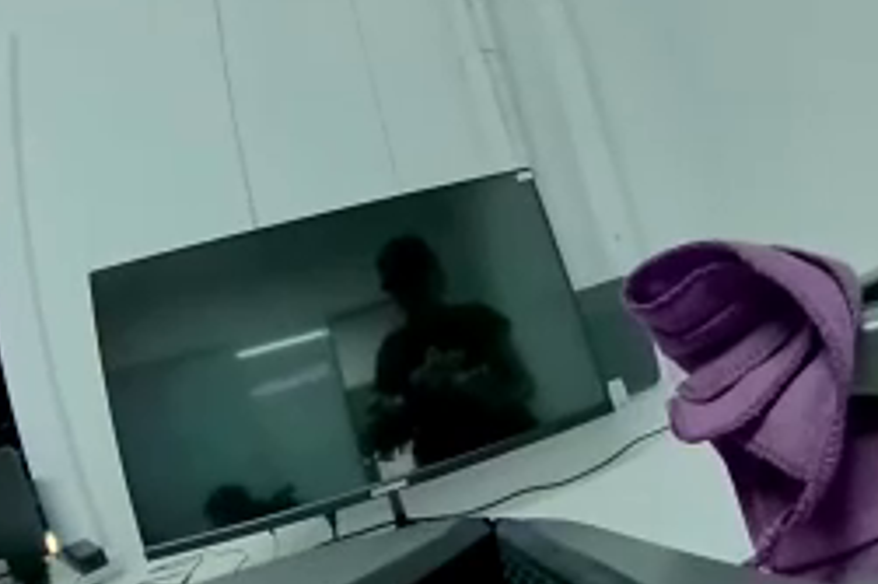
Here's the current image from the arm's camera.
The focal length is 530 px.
Estimate the monitor near (295,368)'s real width, not how big it looks in the image. [cm] Use a full sentence.

The width of the monitor near (295,368) is 35.5 centimeters.

Give the depth of the monitor near (295,368) relative to the camera. [cm] Use a full sentence.

The camera's distance to the monitor near (295,368) comes out to 62.3 centimeters.

Tell me the distance between the monitor near (295,368) and the purple cloth near (778,393). [cm] Use a full sentence.

The distance separating the monitor near (295,368) and the purple cloth near (778,393) is roughly 59.0 centimeters.

So how far away from us is the purple cloth in this picture? [cm] Use a full sentence.

From the lens, the purple cloth is about 15.6 centimeters away.

